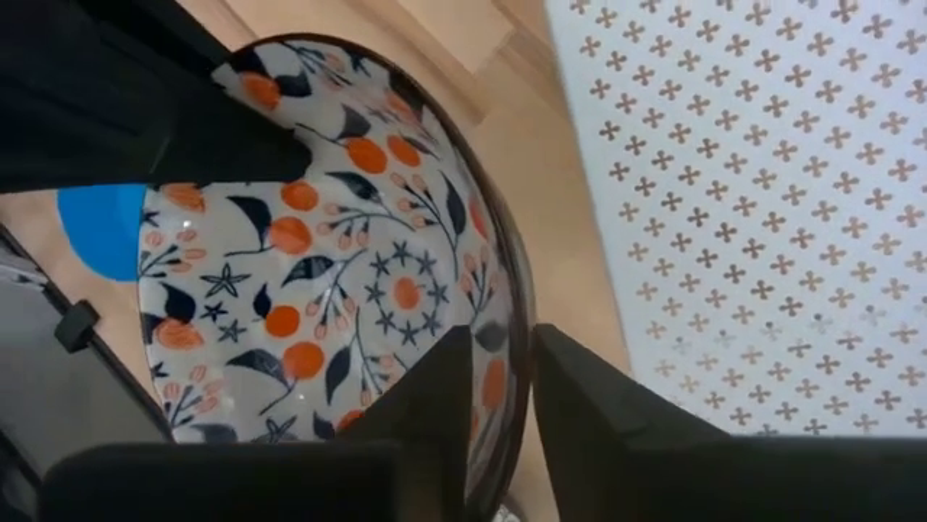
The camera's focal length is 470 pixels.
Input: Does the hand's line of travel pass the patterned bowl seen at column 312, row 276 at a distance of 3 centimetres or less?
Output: No.
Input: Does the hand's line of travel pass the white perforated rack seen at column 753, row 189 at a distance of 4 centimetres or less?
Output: No.
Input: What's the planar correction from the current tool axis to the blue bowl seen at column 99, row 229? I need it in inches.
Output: Left by 12.8 inches, down by 2.3 inches.
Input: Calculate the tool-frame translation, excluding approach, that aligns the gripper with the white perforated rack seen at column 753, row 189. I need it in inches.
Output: Right by 3.8 inches, up by 0.9 inches.
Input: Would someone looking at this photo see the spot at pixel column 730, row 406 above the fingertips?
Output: No.
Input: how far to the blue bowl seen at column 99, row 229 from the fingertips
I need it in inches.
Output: About 17.3 inches.
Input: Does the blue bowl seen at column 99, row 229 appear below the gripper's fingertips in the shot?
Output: No.
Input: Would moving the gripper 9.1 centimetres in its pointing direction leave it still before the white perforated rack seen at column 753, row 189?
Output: No.
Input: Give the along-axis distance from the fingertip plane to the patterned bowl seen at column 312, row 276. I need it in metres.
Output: About 0.049 metres.
